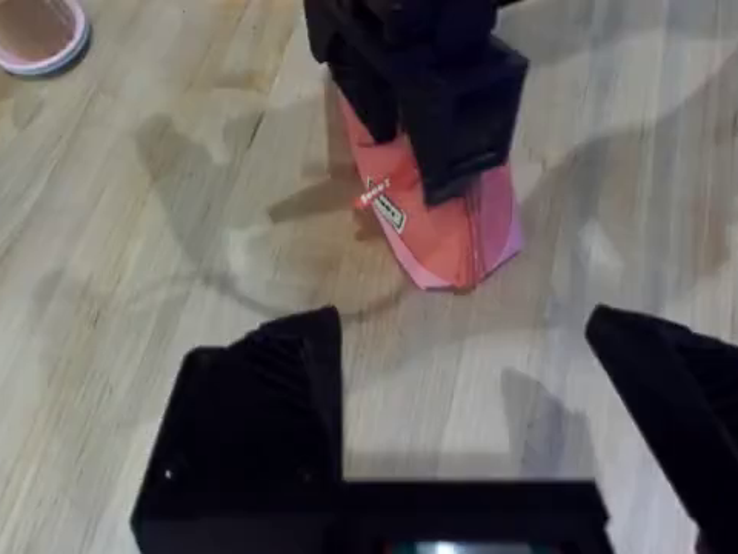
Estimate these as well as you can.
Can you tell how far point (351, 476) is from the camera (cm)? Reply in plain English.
In camera coordinates, point (351, 476) has a depth of 32.9 centimetres.

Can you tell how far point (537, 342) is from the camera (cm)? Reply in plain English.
In camera coordinates, point (537, 342) has a depth of 35.8 centimetres.

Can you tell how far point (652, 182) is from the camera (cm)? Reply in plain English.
In camera coordinates, point (652, 182) has a depth of 40.0 centimetres.

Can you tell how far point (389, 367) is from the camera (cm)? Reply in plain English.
In camera coordinates, point (389, 367) has a depth of 35.2 centimetres.

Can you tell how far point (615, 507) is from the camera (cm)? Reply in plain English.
In camera coordinates, point (615, 507) has a depth of 32.4 centimetres.

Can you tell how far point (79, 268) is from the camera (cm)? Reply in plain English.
In camera coordinates, point (79, 268) has a depth of 37.8 centimetres.

